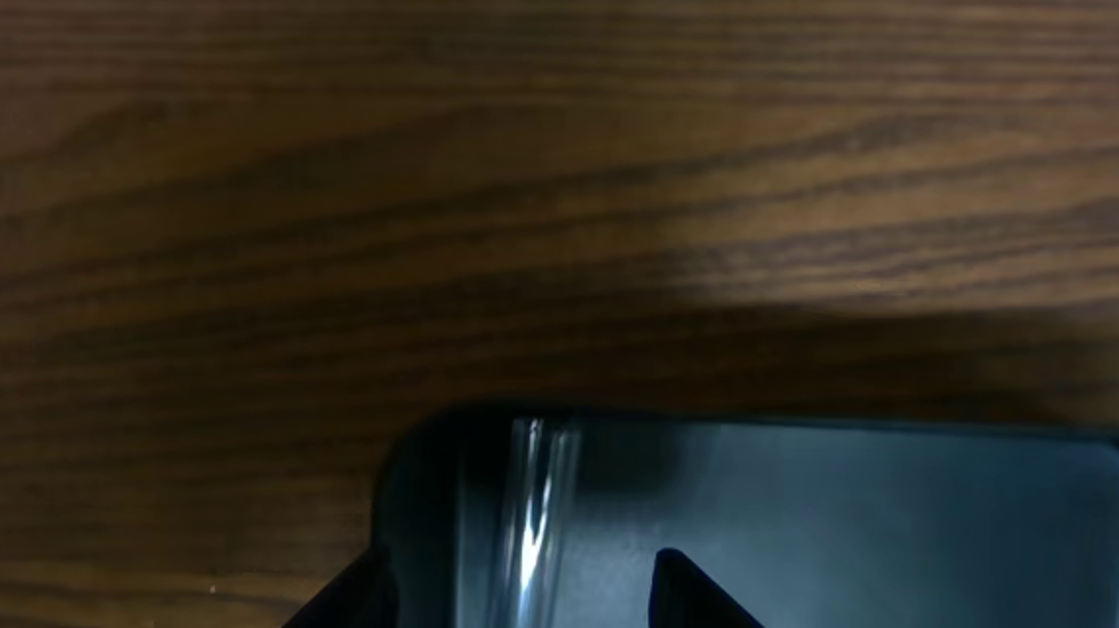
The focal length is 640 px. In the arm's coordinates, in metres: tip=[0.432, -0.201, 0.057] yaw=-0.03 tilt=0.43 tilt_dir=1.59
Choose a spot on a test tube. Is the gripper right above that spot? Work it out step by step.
Test tube: at (532, 487)
Going straight down, the gripper lands at: (530, 487)
Error right in the image ≈ 0.001 m
Error up in the image ≈ -0.001 m
Image right, in the arm's axes = (cos(yaw), sin(yaw)) = (cos(-0.03), sin(-0.03)) = (1.000, -0.030)
Image up, in the arm's axes = (-sin(yaw), cos(yaw)) = (0.030, 1.000)
Move = error right · image right + error up · image up = 0.001 · (1.000, -0.030) + (-0.001) · (0.030, 1.000) = (0.001, -0.001) m
New position = tip + move = (0.432, -0.201) + (0.001, -0.001) = (0.433, -0.202) m
Length of the move = √(0.001² + (-0.001)²) = 0.001 m
Lined up (within 0.02 m)? 0.001 < 0.02, so yes
